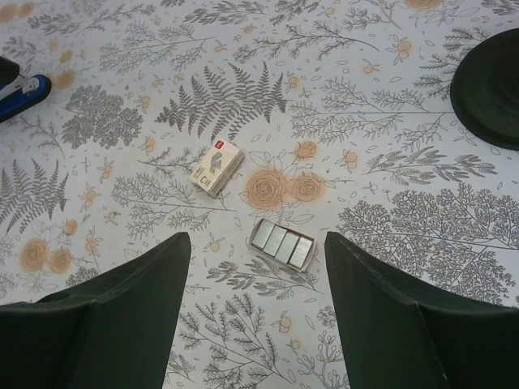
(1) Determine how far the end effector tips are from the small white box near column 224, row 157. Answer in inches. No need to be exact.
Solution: Around 7 inches
